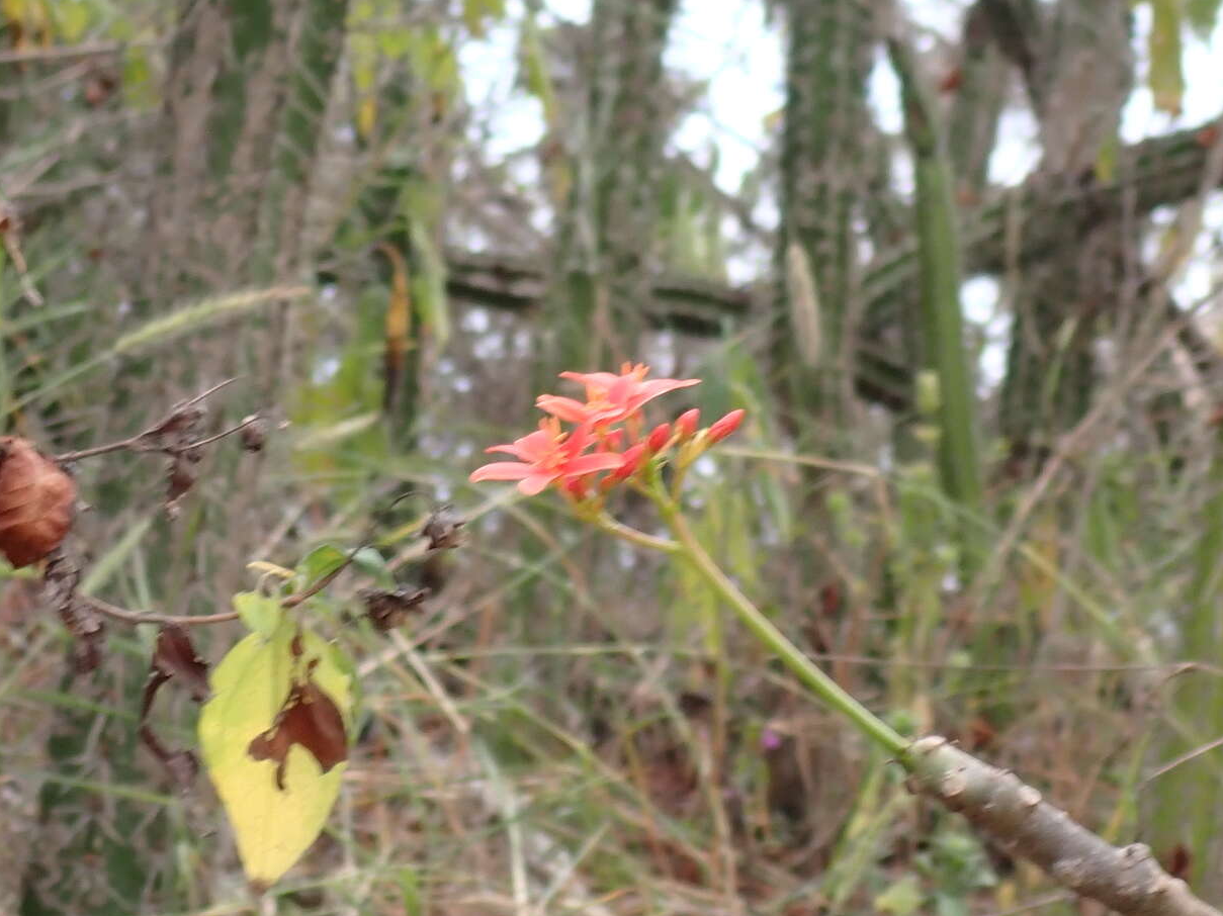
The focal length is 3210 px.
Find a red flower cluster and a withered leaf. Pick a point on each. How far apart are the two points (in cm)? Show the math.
Red flower cluster: at (602, 435), depth ≈ 64.2 cm
Withered leaf: at (187, 679), depth ≈ 69.1 cm
Offset across the image ≈ 10.5 cm
Depth offset = 69.1 - 64.2 = 4.9 cm
Straight-line distance = √(offset across the image² + depth offset²) = √(10.5² + 4.9²) = 11.6 cm
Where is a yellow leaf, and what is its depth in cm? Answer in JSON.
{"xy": [277, 737], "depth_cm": 65.1}
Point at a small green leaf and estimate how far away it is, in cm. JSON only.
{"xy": [1165, 29], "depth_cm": 170.1}
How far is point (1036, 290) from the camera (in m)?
1.854
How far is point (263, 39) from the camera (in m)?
1.006
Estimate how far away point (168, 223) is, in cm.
100.8
